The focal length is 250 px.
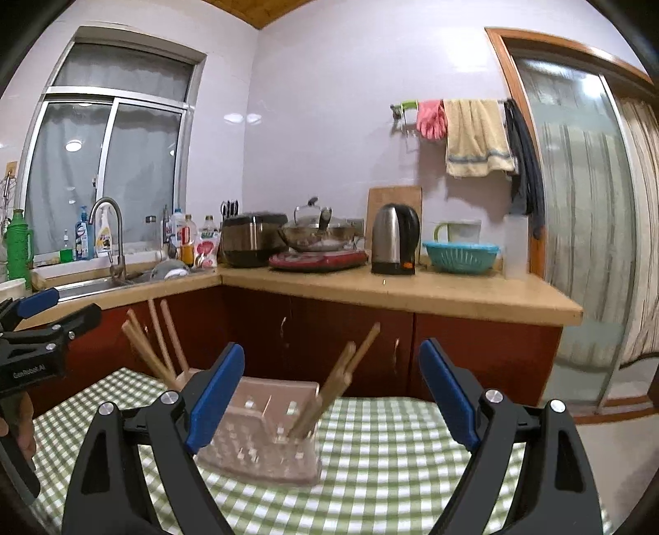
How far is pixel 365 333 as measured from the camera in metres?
0.637

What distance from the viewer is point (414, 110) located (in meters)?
0.936

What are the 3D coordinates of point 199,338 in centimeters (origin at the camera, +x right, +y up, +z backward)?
(-49.7, -22.7, -84.2)

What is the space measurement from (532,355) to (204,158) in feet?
5.981

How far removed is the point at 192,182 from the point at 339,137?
0.907 meters

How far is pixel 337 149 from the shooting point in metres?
1.213

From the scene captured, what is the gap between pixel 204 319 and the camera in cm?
86.4

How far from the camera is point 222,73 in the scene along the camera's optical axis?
1.262 metres

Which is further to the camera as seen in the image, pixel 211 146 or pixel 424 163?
pixel 211 146

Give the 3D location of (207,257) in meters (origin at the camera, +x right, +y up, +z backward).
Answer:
(-0.604, 0.101, -1.130)

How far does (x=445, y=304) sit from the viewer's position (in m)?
0.506

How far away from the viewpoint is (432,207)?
40.10 inches

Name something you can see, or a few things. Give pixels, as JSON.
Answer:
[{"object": "glass door", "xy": [584, 230]}]

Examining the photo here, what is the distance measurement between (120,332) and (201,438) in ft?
2.611

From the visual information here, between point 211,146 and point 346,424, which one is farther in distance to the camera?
point 211,146

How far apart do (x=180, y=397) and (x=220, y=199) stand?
166.8 cm

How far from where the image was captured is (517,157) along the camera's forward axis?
2.310 feet

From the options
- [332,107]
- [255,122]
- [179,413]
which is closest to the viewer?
[179,413]
